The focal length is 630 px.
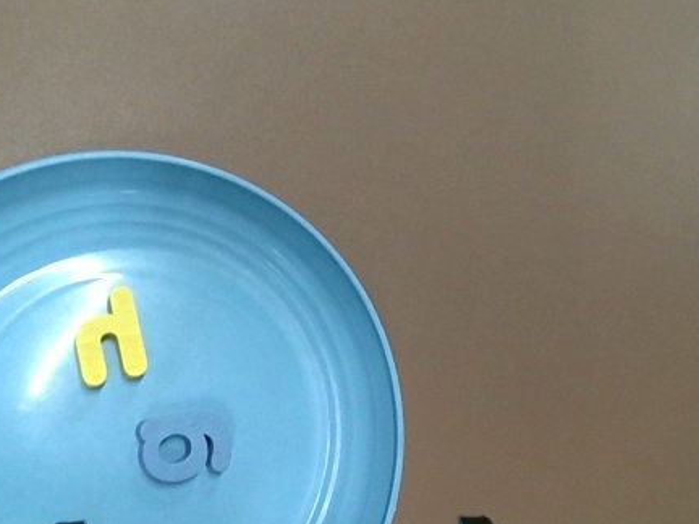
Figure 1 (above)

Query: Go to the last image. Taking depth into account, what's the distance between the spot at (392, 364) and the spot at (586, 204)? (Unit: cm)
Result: Somewhere around 17.4 cm.
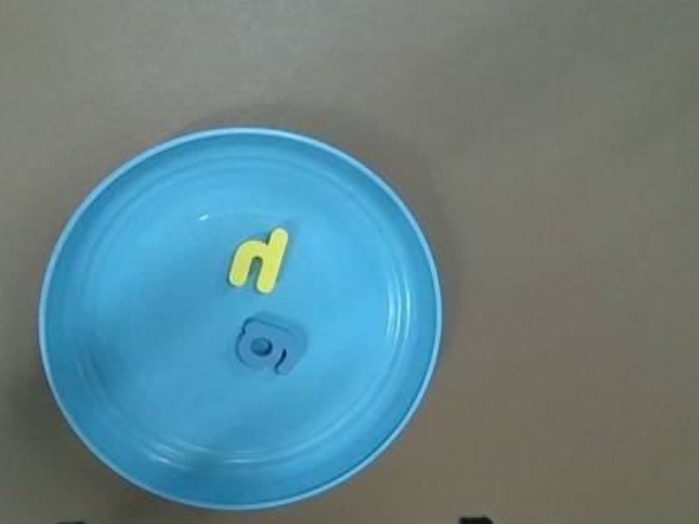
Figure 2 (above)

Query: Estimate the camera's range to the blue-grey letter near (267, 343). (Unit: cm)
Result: The blue-grey letter near (267, 343) sits about 32.8 cm away.
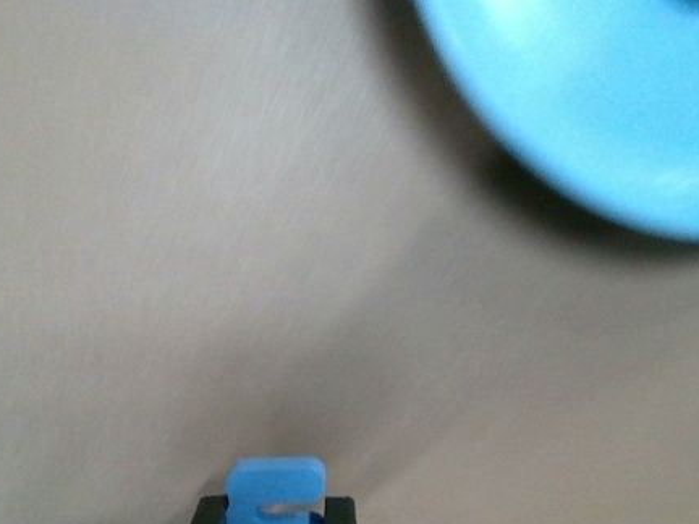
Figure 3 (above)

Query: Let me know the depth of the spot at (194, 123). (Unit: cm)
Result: It's 17.8 cm away.
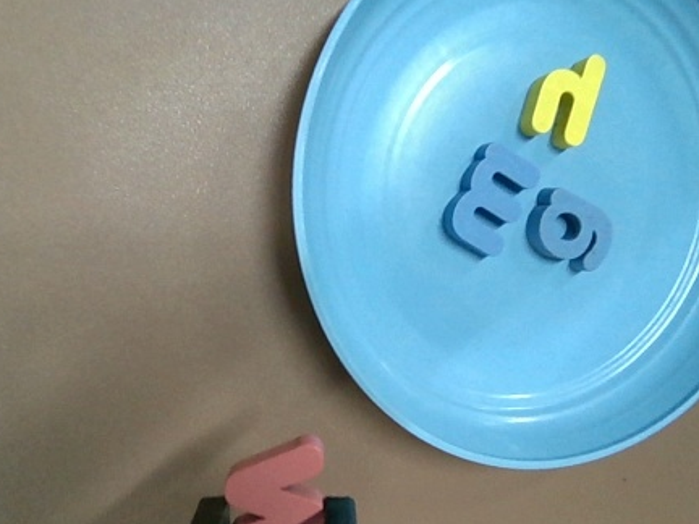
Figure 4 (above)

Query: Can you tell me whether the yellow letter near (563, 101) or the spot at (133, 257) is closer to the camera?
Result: It's the spot at (133, 257).
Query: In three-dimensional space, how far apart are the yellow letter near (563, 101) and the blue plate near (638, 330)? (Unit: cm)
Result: Approximately 9.6 cm.
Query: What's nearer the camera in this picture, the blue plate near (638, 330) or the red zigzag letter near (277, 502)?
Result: Pretty sure it's the red zigzag letter.
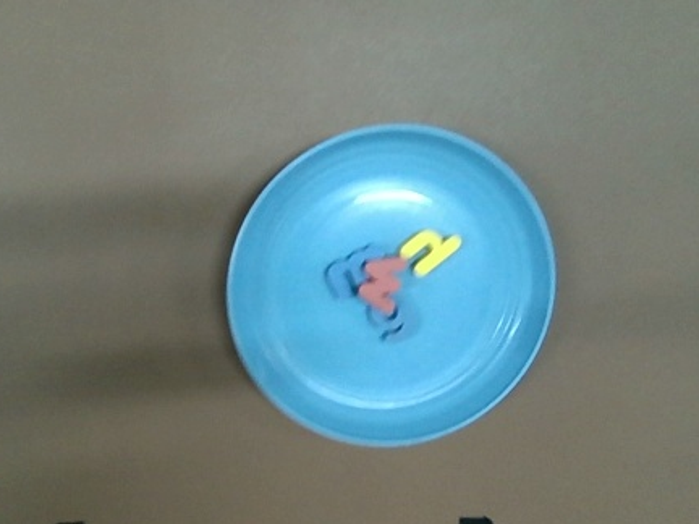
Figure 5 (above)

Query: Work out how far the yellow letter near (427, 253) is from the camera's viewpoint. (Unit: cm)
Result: 39.3 cm, roughly.
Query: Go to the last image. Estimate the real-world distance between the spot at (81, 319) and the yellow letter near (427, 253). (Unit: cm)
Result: Looks like 22.1 cm.
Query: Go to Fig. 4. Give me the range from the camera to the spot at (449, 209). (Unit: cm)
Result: Depth: 22.7 cm.
